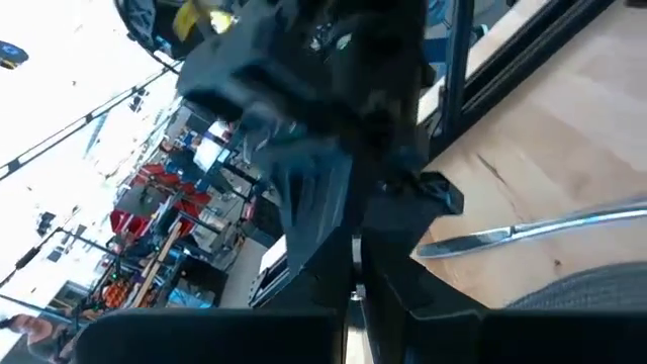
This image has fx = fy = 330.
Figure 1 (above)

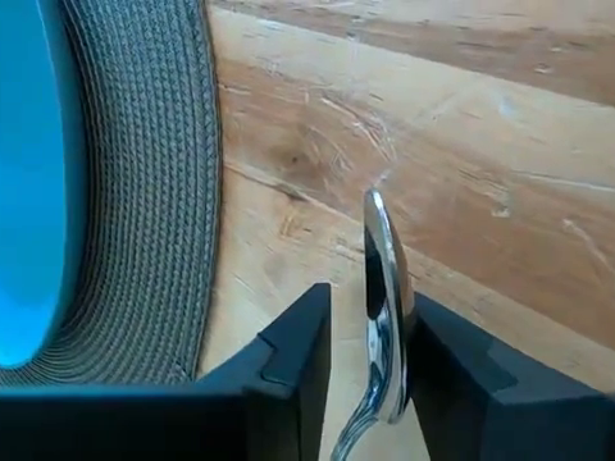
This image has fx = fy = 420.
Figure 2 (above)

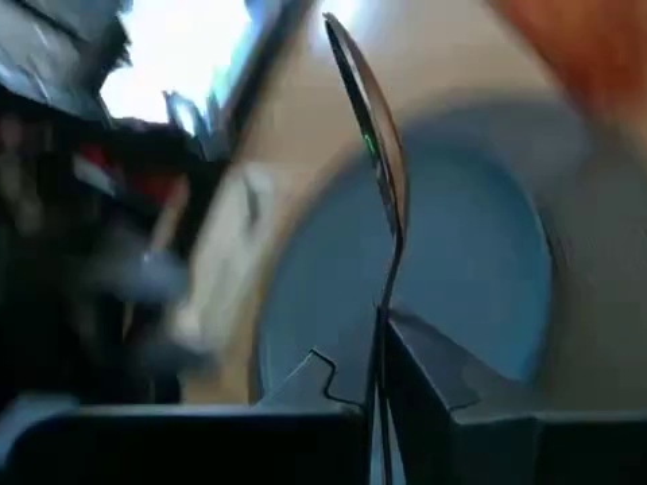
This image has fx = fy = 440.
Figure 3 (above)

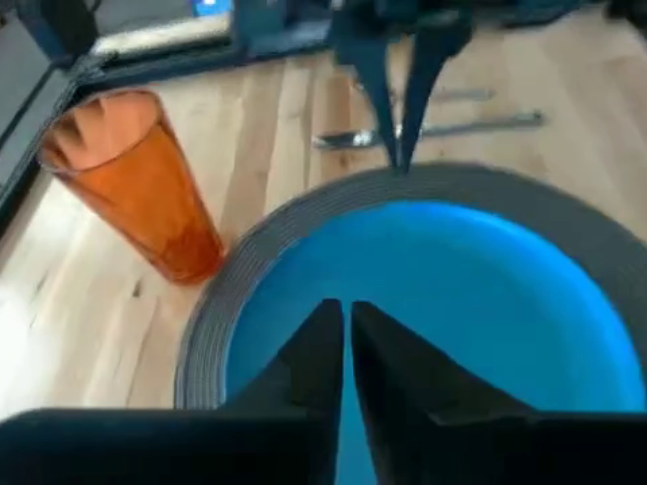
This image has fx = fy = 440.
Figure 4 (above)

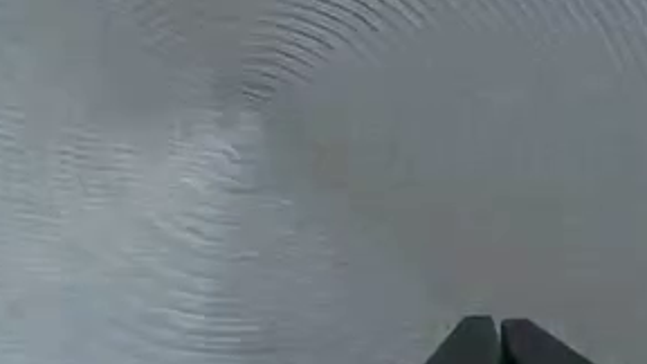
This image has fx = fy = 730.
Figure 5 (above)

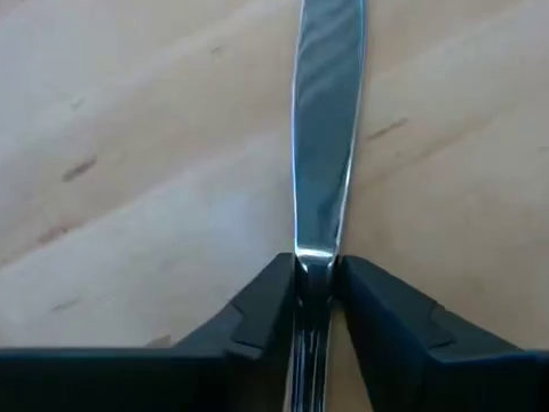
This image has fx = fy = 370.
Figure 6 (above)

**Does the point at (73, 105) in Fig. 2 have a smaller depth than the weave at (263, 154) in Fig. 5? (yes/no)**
yes

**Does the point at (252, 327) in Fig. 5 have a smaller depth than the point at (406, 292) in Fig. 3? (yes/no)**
yes

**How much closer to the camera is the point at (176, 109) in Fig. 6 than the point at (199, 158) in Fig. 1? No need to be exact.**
12 feet

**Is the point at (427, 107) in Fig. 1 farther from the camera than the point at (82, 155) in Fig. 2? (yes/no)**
yes

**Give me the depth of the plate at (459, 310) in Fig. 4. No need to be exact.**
1 foot

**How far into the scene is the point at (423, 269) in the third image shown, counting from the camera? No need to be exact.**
1 foot

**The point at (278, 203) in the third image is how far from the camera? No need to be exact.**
2 feet

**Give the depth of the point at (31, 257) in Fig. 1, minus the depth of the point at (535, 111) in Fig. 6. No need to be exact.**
11 feet

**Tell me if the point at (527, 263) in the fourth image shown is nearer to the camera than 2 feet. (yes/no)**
yes

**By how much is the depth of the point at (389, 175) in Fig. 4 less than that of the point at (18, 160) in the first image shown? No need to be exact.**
9 feet

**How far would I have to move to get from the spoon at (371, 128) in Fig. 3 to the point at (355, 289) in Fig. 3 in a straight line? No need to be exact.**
1 foot

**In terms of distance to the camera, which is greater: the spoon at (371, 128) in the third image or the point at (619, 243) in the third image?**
the point at (619, 243) in the third image

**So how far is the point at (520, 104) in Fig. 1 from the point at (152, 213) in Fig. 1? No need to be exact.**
14 feet

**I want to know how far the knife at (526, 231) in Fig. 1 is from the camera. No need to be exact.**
1 foot

